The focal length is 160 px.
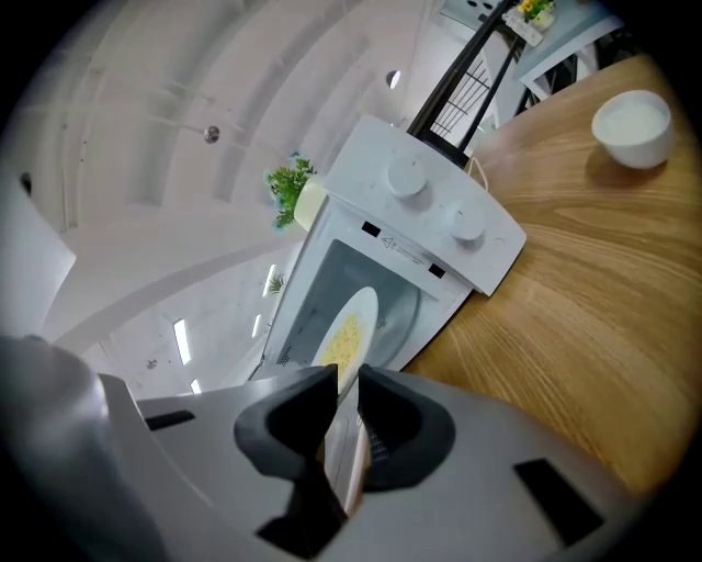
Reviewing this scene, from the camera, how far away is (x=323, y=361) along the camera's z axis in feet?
0.517

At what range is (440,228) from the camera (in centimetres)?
15.8

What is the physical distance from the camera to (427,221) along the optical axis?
15.7 cm

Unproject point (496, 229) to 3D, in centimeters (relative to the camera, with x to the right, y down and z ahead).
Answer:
(16.4, -6.2, 14.6)

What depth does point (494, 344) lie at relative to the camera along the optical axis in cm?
16.1

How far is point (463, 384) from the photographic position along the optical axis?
17.2cm

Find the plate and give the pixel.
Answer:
(349, 334)

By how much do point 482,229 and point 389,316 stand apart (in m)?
0.254

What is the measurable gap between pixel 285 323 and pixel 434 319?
24.3 centimetres

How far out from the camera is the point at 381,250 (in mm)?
202

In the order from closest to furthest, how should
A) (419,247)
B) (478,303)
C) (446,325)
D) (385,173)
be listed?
(385,173) < (419,247) < (478,303) < (446,325)

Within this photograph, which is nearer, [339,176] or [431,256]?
[339,176]

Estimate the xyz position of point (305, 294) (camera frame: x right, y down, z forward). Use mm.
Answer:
(-66, 14, 237)

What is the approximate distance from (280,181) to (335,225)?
207 mm

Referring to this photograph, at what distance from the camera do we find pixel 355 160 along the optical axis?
14.2 centimetres

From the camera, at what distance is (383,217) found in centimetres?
16.5

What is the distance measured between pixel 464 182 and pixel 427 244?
77 mm

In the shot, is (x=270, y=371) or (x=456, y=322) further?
(x=270, y=371)
